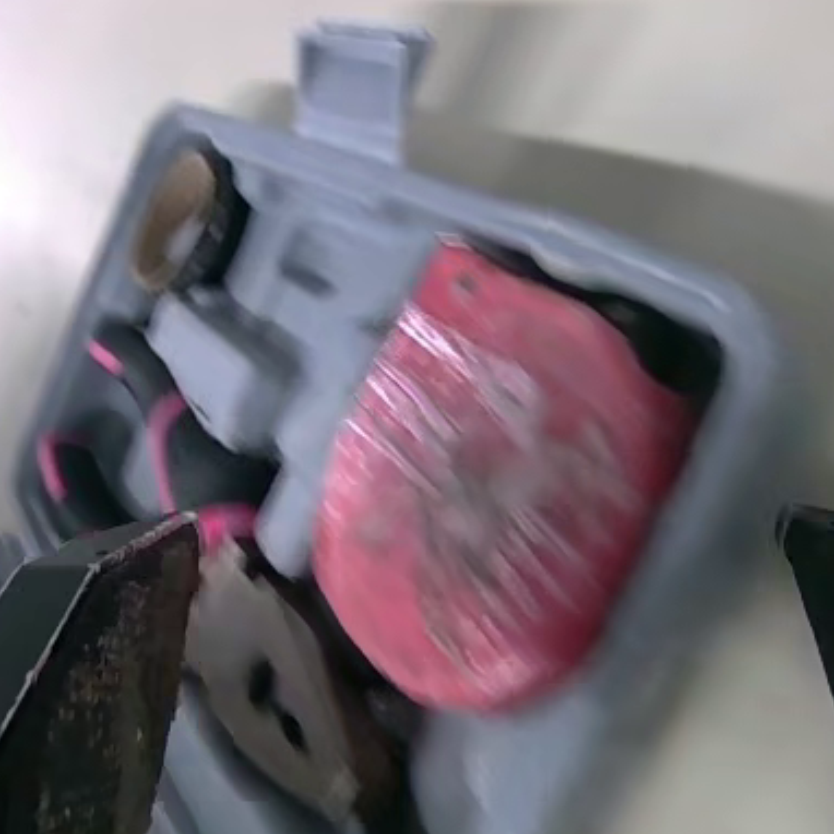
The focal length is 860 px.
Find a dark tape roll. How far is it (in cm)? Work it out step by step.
Pixel: (197, 212)
Edges: (165, 288), (222, 158)
Span in pixels = √((222 − 165)² + (288 − 158)²) = 142 px
True span ≈ 3.3 cm
Depth = focal length × true span / span in pixels = 860 × 3.3 / 142 = 20.0 cm
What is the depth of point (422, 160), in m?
0.158
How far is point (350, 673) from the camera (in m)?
0.136
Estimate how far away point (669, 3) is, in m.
0.122
